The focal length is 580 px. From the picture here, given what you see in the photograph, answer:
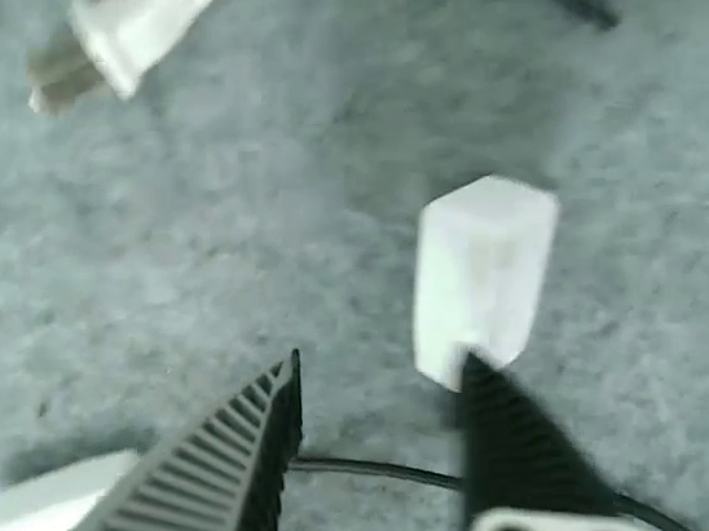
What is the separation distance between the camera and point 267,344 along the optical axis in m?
0.177

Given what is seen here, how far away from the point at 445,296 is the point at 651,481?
0.116m

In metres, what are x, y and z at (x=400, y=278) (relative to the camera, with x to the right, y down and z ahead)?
(0.013, 0.004, 0.163)

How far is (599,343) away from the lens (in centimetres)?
17.0

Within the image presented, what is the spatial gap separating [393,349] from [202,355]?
59mm

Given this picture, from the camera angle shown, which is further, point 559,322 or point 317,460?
point 317,460

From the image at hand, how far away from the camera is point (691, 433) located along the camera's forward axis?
7.27 inches

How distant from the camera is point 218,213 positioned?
157mm

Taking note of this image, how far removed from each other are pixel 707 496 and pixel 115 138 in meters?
0.217

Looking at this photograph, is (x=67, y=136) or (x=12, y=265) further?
(x=12, y=265)

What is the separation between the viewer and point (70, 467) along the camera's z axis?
0.665 feet

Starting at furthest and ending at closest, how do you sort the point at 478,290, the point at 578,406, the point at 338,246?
1. the point at 578,406
2. the point at 338,246
3. the point at 478,290

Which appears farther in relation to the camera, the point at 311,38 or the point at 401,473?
the point at 401,473

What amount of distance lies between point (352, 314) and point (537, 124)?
7.2 cm

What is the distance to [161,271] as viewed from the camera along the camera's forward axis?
16.7 centimetres

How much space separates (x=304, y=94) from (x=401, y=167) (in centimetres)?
2.9

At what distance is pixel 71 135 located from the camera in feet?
0.490

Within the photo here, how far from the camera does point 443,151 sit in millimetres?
144

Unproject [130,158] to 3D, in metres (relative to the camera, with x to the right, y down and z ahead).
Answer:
(-0.057, -0.027, 0.151)

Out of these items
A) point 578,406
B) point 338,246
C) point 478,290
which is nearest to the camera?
point 478,290

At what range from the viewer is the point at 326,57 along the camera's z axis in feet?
0.441

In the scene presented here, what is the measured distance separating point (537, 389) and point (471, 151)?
8.1 cm

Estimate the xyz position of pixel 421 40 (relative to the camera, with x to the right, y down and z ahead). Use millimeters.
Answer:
(15, -51, 131)
